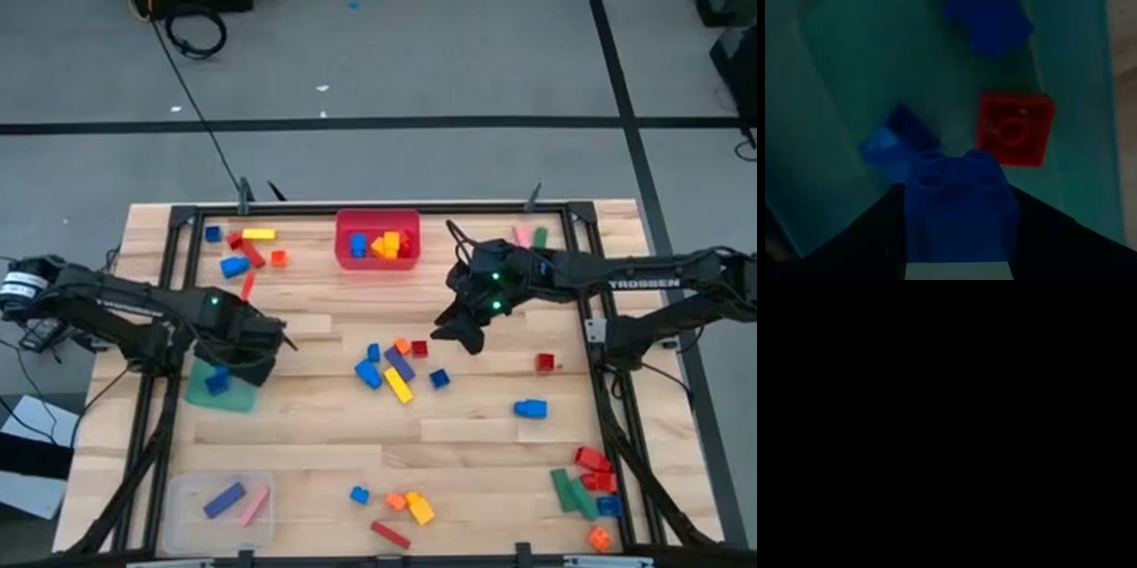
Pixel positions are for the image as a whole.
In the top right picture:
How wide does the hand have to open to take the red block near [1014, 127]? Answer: Something like 3.4 cm.
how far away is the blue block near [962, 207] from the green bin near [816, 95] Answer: Just about 12.2 cm.
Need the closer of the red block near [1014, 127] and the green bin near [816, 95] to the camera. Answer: That would be the red block.
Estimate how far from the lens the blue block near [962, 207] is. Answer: I'd estimate 7.9 cm.
